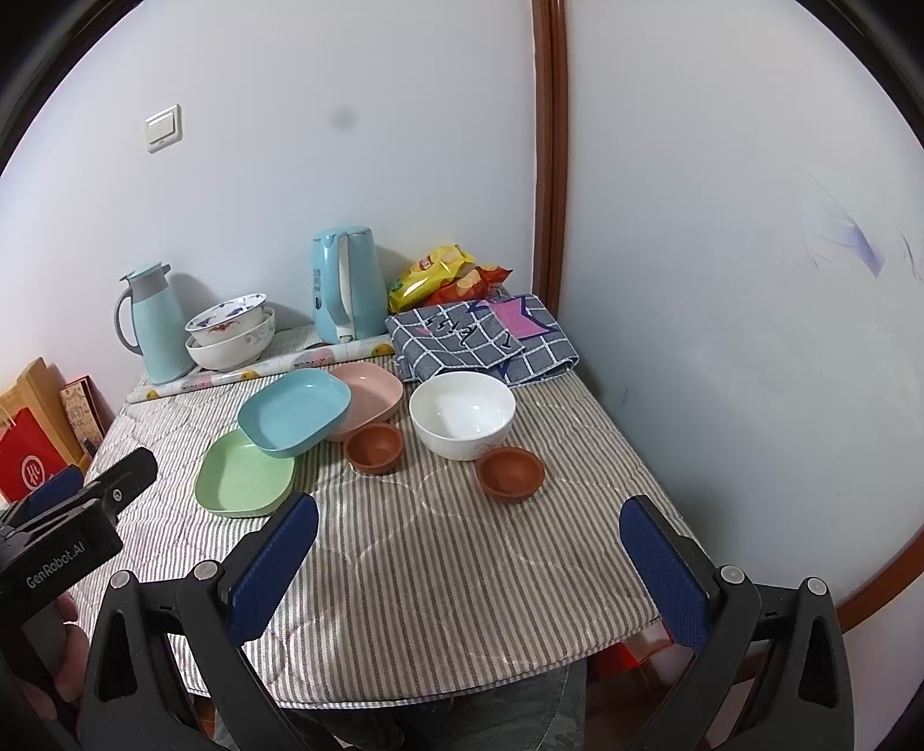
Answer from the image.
Ignore everything else; how wide is the white bowl located at [460, 413]?
A) 20.1cm
B) 11.7cm
B

For my depth test, please say which of the blue kettle located at [347, 285] and the white bowl located at [460, 413] is the farther object.
A) the blue kettle
B) the white bowl
A

